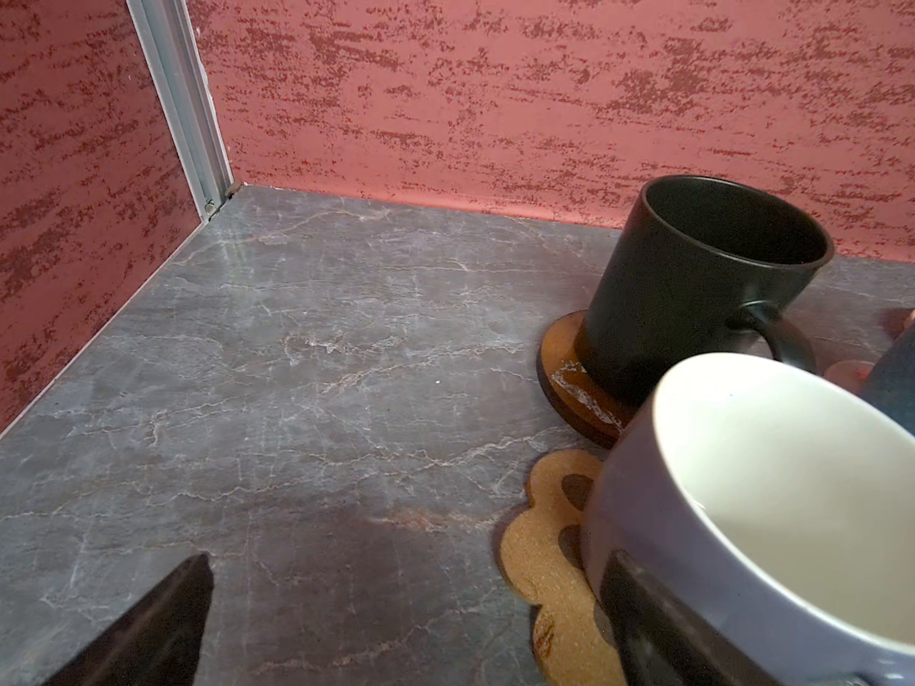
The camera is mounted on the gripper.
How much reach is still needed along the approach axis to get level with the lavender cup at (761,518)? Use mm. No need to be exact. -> 48 mm.
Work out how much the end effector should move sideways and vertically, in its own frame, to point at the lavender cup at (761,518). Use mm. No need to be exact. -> 141 mm to the right; 38 mm down.
